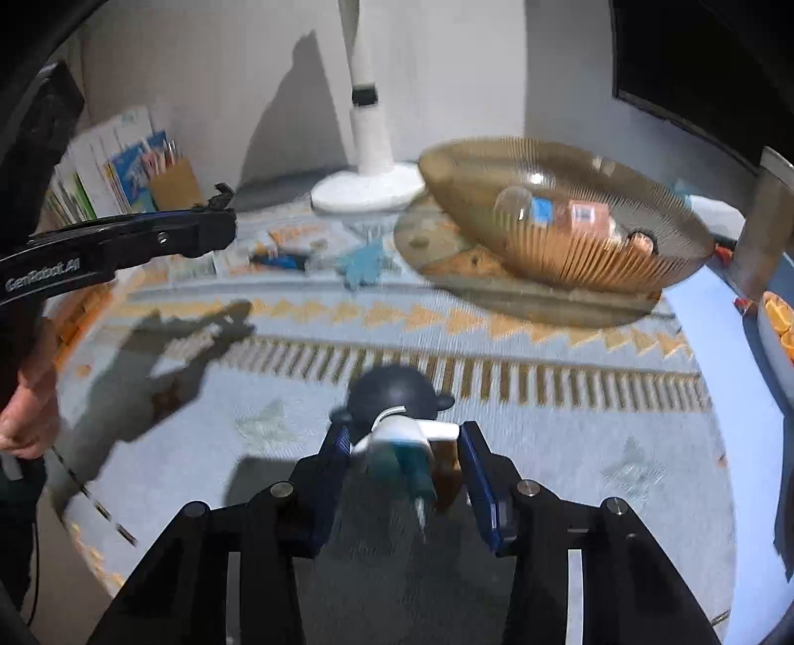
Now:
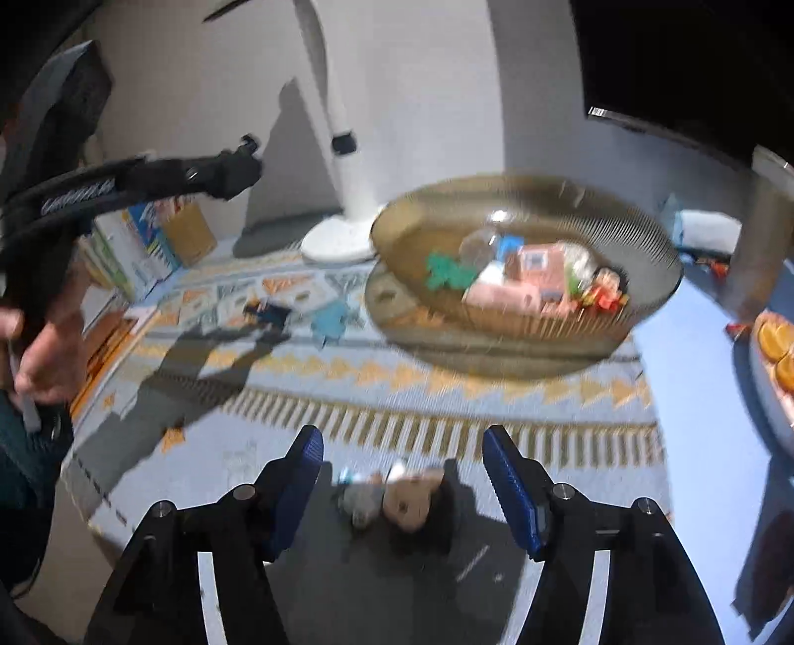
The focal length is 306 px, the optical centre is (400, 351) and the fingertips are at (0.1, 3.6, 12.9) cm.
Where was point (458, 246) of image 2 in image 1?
[495, 198]
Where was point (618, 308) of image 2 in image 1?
[654, 268]
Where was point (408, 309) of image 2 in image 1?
[447, 256]
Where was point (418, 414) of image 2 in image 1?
[486, 358]
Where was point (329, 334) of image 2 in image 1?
[363, 277]
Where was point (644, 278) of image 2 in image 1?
[672, 246]
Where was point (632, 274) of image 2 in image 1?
[657, 243]
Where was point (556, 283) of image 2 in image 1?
[603, 238]
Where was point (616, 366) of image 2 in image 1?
[658, 322]
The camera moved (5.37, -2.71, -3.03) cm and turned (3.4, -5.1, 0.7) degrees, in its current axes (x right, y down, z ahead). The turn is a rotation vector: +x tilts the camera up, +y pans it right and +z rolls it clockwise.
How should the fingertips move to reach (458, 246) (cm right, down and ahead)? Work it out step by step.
Match in image 1: (495, 198)
Lens distortion: too large to triangulate
Depth by eye ≈ 31.8 cm
Right of the camera ≈ 6.4 cm
Down from the camera ≈ -11.5 cm
Offset = (right, down, depth) − fingertips = (6.4, -11.5, 31.8) − (0.1, 3.6, 12.9) = (6.3, -15.1, 18.9) cm
Between the fingers? no
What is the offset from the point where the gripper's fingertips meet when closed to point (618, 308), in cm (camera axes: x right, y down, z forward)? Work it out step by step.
Match in image 1: (654, 268)
Lens distortion: too large to triangulate
Depth by eye ≈ 20.0 cm
Right of the camera ≈ 17.6 cm
Down from the camera ≈ -3.5 cm
Offset = (right, down, depth) − fingertips = (17.6, -3.5, 20.0) − (0.1, 3.6, 12.9) = (17.5, -7.1, 7.1) cm
Between the fingers? no
